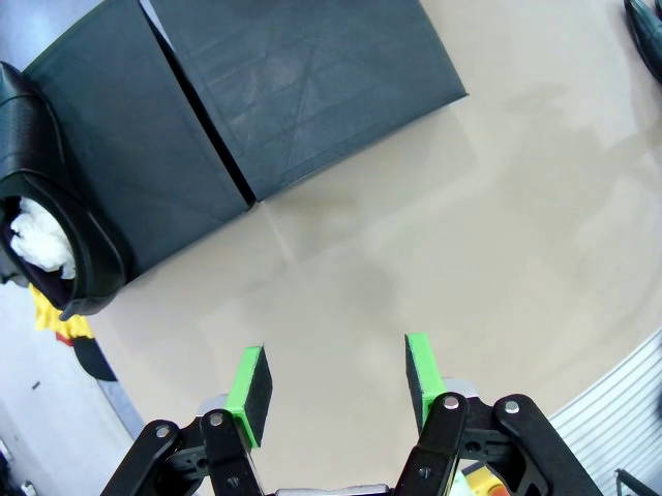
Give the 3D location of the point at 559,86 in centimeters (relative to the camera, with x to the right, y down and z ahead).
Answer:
(27.2, -20.3, 36.3)

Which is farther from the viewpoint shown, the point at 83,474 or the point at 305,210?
the point at 83,474

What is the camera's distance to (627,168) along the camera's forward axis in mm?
367

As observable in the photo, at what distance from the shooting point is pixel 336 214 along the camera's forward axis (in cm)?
37.7

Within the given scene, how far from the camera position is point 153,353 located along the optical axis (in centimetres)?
38.8

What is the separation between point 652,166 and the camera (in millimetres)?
366

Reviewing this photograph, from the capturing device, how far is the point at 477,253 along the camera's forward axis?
1.238ft

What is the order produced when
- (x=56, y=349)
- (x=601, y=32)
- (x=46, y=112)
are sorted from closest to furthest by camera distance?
1. (x=46, y=112)
2. (x=601, y=32)
3. (x=56, y=349)

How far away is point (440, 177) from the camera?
1.223 ft

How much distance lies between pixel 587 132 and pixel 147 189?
0.49 meters

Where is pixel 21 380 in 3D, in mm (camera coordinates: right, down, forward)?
(-1569, 636, 1339)

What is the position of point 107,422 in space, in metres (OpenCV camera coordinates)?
(-1.002, 0.744, 1.338)

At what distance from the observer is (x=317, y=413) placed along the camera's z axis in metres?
0.39

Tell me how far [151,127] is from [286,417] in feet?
1.07

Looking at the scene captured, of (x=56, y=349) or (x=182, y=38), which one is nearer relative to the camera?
(x=182, y=38)

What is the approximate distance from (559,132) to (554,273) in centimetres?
16.4

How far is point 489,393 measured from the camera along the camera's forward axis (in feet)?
1.27

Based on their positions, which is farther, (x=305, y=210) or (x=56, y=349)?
(x=56, y=349)

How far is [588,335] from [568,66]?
33.5cm

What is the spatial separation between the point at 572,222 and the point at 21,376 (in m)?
2.17

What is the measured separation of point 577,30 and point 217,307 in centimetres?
57.0

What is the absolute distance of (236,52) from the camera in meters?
0.28

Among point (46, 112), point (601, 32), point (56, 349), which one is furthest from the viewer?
point (56, 349)
